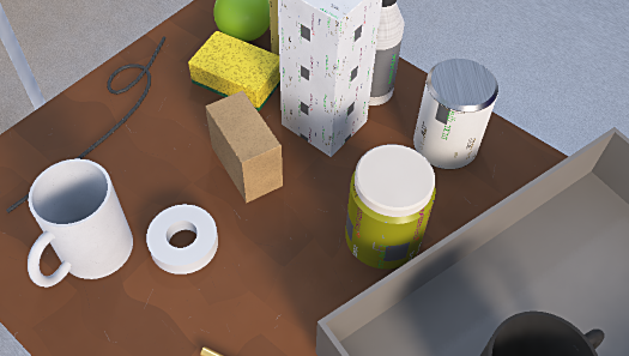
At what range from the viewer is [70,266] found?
2.194 ft

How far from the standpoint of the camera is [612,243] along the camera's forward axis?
72.2 centimetres

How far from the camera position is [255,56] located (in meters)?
0.815

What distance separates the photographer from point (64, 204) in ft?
2.247

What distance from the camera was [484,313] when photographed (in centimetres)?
67.6

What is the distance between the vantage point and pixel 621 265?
2.323ft

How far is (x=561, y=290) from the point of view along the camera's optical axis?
2.267 ft

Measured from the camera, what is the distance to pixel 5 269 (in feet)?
2.281

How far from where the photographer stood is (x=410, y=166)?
633 mm

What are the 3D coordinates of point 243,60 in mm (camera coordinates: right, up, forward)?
(-85, 141, 812)
